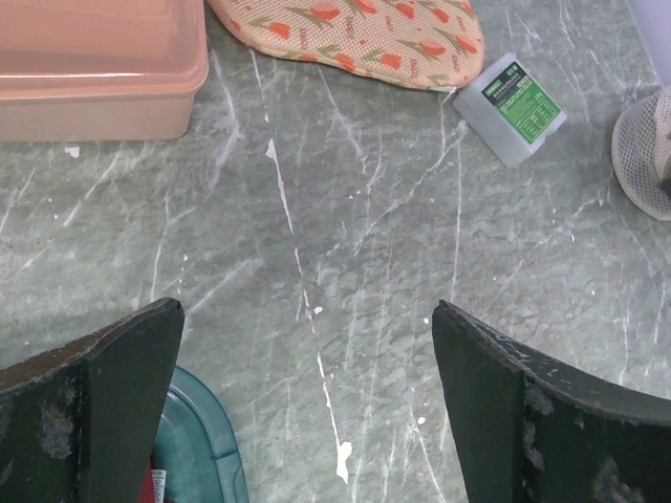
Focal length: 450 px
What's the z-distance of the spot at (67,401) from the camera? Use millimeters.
Around 82 mm.
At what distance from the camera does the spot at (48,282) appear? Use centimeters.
36 cm from the camera.
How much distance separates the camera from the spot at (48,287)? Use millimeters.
The camera is 357 mm from the spot at (48,287).
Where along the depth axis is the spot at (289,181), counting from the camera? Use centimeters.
About 45 cm from the camera.
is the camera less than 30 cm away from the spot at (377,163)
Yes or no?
No
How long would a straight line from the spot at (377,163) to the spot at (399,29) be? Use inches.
Just about 6 in.
